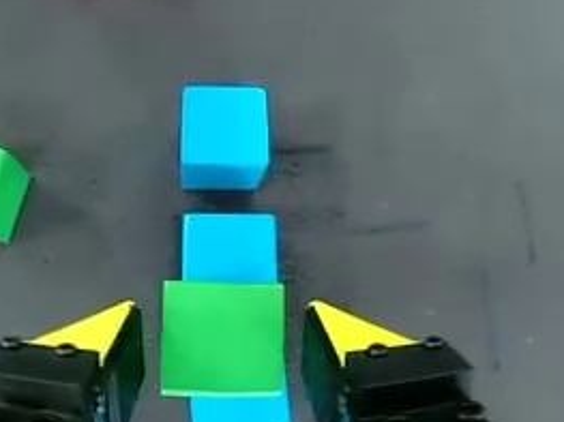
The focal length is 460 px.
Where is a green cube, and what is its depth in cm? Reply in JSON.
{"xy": [221, 330], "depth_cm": 10.0}
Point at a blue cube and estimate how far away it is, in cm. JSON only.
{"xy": [221, 116], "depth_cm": 15.8}
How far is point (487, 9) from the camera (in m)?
0.233
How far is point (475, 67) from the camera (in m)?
0.215
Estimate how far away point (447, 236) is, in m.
0.179
